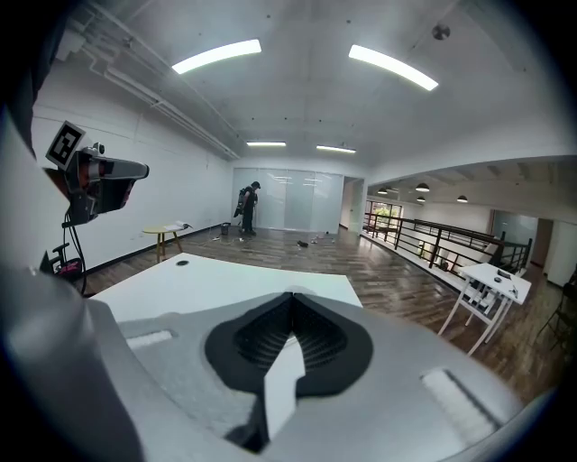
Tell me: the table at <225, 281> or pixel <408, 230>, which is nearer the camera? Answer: In this photo, of the table at <225, 281> and pixel <408, 230>, the one closer to the camera is the table at <225, 281>.
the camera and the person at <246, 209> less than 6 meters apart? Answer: Yes.
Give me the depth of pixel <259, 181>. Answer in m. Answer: The depth of pixel <259, 181> is 4.70 meters.
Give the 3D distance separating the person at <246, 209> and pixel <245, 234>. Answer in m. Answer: The distance from the person at <246, 209> to pixel <245, 234> is 0.72 meters.
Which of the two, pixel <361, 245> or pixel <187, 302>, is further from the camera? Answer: Given pixel <361, 245> and pixel <187, 302>, the farther one from the lens is pixel <361, 245>.
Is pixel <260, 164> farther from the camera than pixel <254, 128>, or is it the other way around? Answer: Ranking pixel <260, 164> and pixel <254, 128> by depth, the farther comes out as pixel <260, 164>.
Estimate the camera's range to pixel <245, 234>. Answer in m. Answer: From where the picture was taken, pixel <245, 234> is about 3.85 meters away.
